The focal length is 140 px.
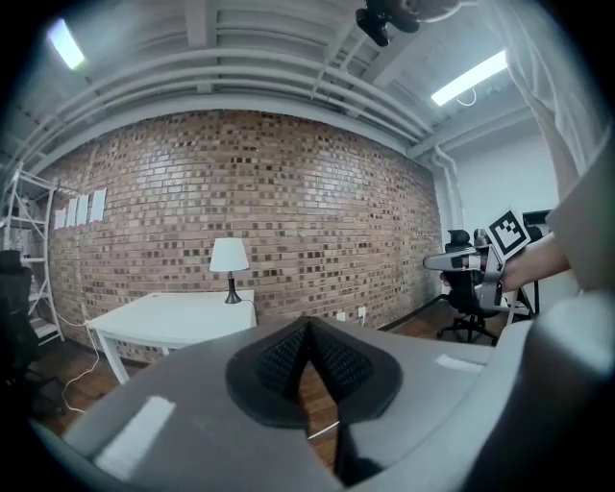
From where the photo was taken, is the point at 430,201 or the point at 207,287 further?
the point at 430,201

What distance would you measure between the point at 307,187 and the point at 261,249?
0.65 meters

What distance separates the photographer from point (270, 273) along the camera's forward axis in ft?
3.52

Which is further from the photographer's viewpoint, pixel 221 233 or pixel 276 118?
pixel 276 118

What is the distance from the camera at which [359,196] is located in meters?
1.38

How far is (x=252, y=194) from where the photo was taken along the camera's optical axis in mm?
1038

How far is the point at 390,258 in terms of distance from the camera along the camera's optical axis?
1506mm

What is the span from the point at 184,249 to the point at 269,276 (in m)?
0.66

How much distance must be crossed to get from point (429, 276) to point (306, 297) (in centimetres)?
201.8

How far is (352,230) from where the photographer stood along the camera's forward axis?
1.33 m

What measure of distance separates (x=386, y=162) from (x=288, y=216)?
1.50 m

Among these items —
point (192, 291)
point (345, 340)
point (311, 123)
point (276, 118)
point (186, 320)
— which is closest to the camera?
point (345, 340)

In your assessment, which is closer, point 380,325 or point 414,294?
point 380,325

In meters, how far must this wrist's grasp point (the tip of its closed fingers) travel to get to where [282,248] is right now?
1.02

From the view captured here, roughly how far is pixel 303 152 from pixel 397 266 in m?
1.60

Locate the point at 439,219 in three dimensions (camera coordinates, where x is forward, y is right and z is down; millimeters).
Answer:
(2036, 2385, -483)

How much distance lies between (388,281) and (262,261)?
1.36m

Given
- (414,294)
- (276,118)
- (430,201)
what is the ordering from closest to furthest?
(276,118), (414,294), (430,201)

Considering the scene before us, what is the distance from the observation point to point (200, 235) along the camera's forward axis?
0.91 m

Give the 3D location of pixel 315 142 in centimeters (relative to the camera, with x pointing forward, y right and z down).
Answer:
(123.6, 9.0, -101.5)

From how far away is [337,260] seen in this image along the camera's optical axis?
1.27m

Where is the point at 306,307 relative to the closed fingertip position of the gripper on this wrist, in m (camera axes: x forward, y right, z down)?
(1.047, -0.011, 0.463)

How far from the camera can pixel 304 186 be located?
1.18 meters

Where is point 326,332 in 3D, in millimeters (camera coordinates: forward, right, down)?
(84, 13, 56)

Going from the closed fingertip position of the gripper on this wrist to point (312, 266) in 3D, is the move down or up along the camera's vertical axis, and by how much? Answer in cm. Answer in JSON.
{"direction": "down", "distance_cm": 11.4}

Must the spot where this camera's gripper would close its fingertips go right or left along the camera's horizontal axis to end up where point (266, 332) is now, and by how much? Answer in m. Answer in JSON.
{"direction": "left", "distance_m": 0.033}

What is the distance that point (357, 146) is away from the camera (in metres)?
1.41
